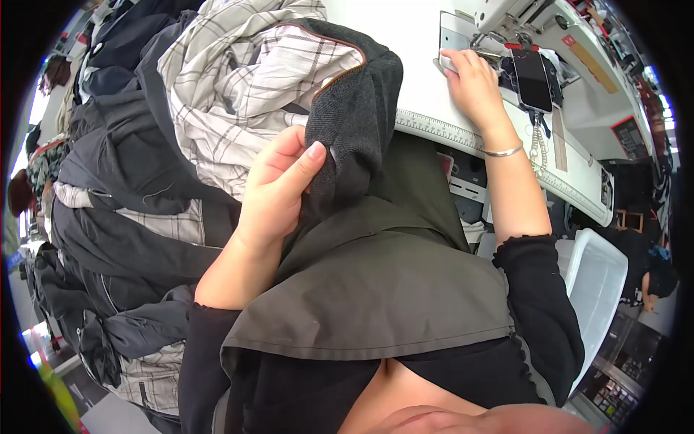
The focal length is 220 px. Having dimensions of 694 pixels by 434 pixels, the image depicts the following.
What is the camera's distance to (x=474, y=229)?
0.970 meters

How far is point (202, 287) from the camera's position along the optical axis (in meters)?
0.256

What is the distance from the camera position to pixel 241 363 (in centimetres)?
15.8

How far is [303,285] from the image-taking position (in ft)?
0.661

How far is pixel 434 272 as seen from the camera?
0.657 ft

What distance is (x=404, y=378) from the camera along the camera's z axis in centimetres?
17.1

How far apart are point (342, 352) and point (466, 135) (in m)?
0.338

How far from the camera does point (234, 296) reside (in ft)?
0.770

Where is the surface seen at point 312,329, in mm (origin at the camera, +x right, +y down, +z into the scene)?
(-28, 89, 171)

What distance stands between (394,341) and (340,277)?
79 mm

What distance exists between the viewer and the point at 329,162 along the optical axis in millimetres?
181

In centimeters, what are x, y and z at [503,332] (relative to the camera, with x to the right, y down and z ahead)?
(14.0, 9.8, 14.3)

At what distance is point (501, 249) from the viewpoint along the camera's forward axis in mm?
267

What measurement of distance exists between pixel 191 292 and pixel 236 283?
0.140 meters

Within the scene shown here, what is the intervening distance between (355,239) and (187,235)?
11.63 inches

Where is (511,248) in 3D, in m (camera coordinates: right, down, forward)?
(0.243, 0.037, 0.257)
